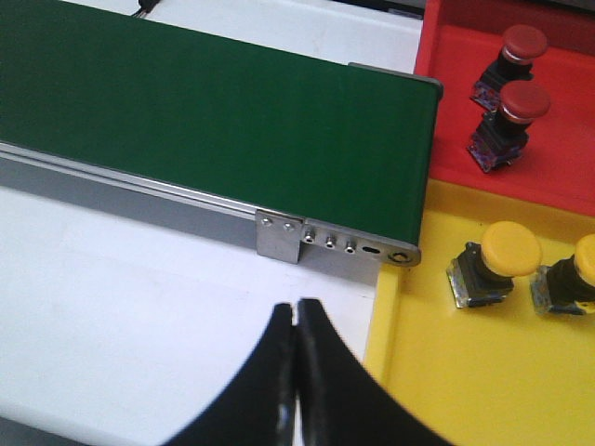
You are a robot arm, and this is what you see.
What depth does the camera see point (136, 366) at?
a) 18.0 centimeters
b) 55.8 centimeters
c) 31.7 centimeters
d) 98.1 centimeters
c) 31.7 centimeters
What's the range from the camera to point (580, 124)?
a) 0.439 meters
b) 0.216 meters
a) 0.439 meters
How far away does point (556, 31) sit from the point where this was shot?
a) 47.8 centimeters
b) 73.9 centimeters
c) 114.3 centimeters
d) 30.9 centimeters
a) 47.8 centimeters
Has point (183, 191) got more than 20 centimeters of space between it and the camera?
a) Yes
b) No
a) Yes
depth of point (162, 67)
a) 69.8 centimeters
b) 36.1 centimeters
b) 36.1 centimeters
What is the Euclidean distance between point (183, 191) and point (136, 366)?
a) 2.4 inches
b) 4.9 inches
b) 4.9 inches
